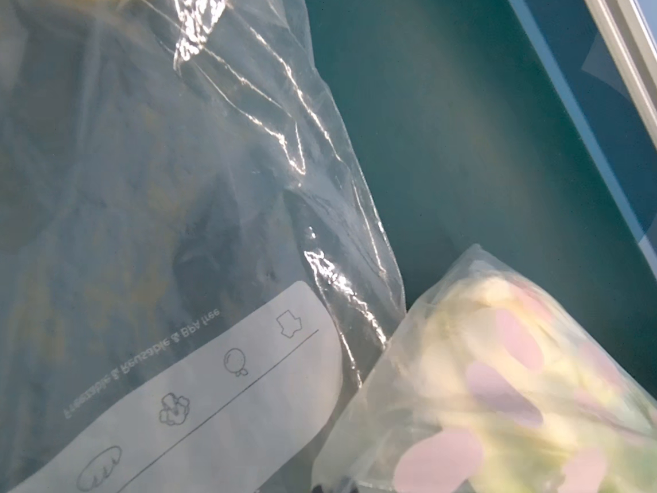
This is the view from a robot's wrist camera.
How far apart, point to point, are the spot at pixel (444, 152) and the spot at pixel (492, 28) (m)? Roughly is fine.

Close to 0.19 m.

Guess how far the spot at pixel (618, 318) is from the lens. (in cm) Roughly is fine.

Looks like 38 cm.

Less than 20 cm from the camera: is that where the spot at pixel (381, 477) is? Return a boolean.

True

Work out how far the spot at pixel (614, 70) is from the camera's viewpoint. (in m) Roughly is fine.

Somewhere near 0.40 m.

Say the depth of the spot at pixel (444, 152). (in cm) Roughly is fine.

It's roughly 27 cm from the lens.

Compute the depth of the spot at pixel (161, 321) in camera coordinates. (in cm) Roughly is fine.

It's 13 cm away.

